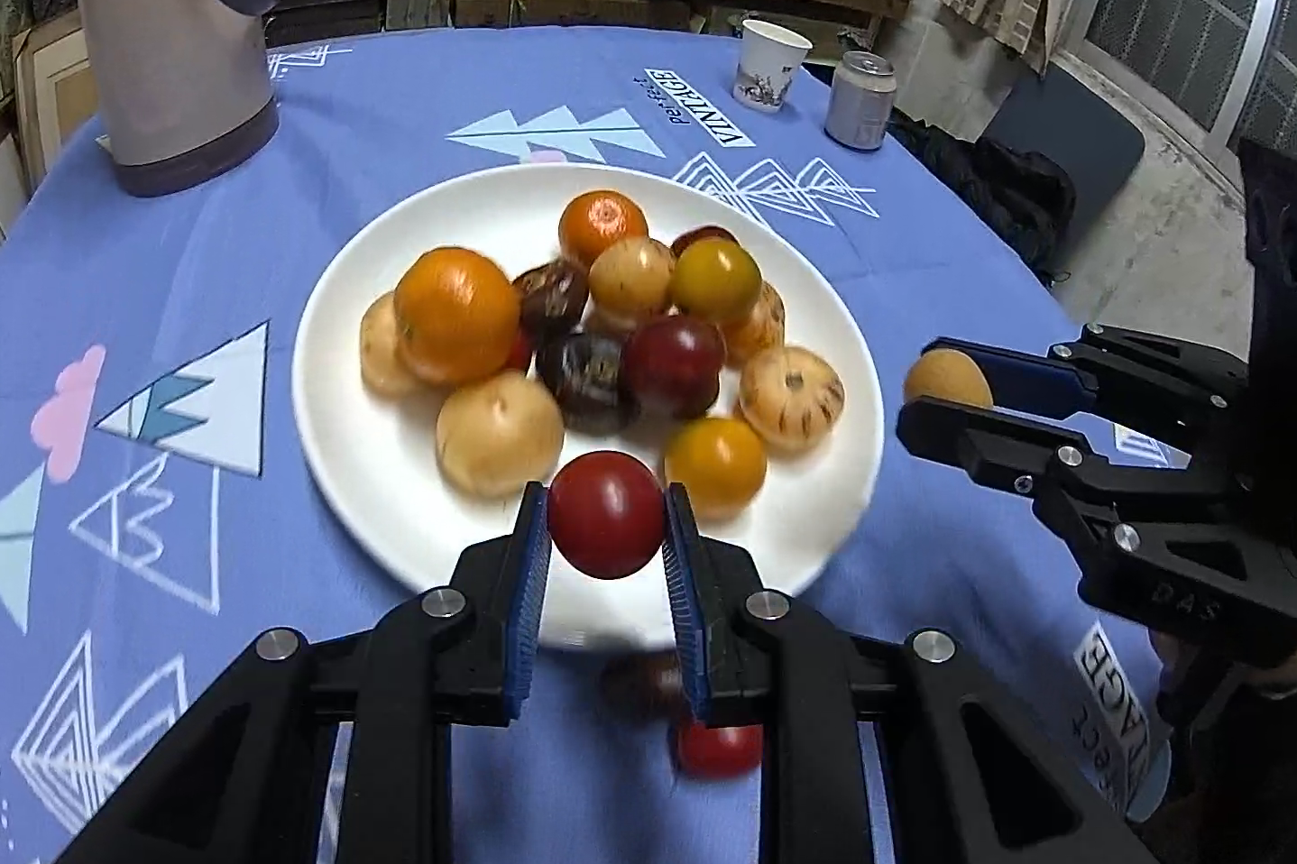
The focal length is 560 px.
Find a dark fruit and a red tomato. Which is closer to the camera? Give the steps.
Dark fruit: pixel (672, 361), depth ≈ 19.9 cm
Red tomato: pixel (606, 503), depth ≈ 10.9 cm
Compare the depths: 10.9 < 19.9
Closer: red tomato
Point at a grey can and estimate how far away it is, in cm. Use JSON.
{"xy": [862, 88], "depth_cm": 43.9}
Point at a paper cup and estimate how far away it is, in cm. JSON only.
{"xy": [772, 51], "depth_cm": 45.9}
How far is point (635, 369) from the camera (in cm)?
20.5
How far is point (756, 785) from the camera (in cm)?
14.7
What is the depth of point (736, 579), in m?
0.086
